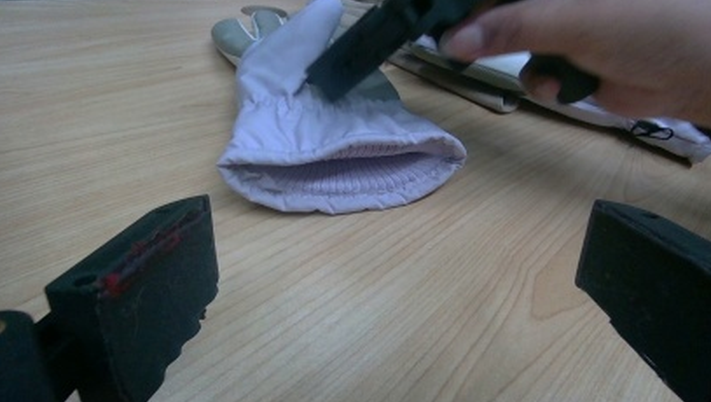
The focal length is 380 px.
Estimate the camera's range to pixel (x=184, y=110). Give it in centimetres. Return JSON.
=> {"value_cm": 23.7}
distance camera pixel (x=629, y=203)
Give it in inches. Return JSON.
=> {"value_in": 9.0}
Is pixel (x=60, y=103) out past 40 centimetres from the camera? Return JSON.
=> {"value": false}
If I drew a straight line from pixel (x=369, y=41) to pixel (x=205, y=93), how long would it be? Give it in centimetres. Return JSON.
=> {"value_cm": 13.7}
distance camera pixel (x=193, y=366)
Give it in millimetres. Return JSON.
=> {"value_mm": 119}
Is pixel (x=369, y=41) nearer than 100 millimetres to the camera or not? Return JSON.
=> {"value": false}
